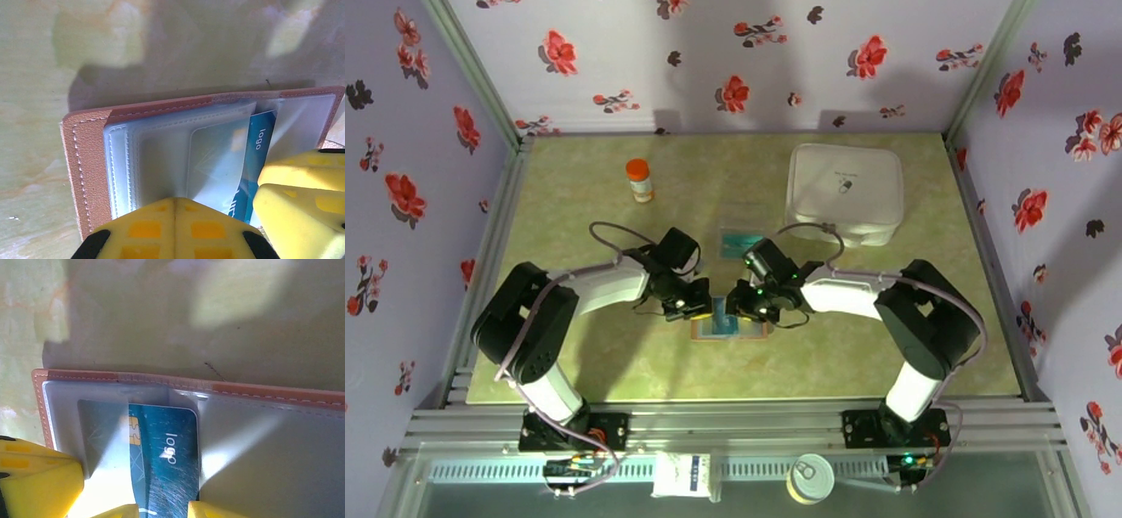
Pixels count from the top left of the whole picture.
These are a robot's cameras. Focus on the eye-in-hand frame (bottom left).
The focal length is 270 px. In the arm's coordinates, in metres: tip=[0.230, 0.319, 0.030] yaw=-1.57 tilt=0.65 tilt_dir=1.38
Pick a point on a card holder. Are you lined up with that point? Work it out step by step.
Card holder: pixel (279, 452)
Where the gripper would land if lowered straight down: (178, 501)
Error right in the picture ≈ 0.031 m
Error up in the picture ≈ 0.027 m
Picture right, in the arm's axes = (cos(yaw), sin(yaw)) = (cos(-1.57), sin(-1.57)) = (0.001, -1.000)
Picture up, in the arm's axes = (-sin(yaw), cos(yaw)) = (1.000, 0.001)
Move = error right × picture right + error up × picture up = 0.031 × (0.001, -1.000) + 0.027 × (1.000, 0.001) = (0.027, -0.031) m
Goal = tip + move = (0.230, 0.319) + (0.027, -0.031) = (0.257, 0.288) m
Length of the move = √(0.027² + (-0.031)²) = 0.041 m
Lined up (within 0.02 m)? 0.041 ≥ 0.02, so no
